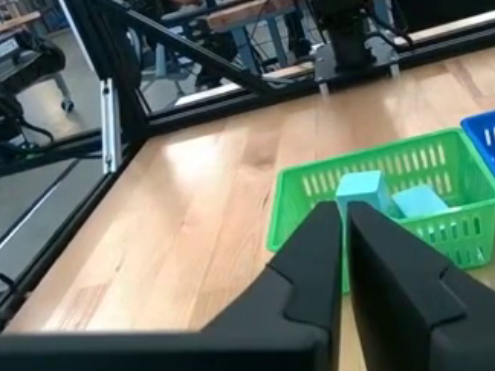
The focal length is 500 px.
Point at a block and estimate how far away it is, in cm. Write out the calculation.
Position in the image: (417, 202)
Opposite edges: (398, 206), (439, 196)
Size in the image = √((439 - 398)² + (206 - 196)²) = 42 px
True size ≈ 3.0 cm
Distance = focal length × true size / size in the image = 500 × 3.0 / 42 = 35.7 cm
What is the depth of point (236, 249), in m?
0.43
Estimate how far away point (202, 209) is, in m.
0.51
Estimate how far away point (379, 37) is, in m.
0.76
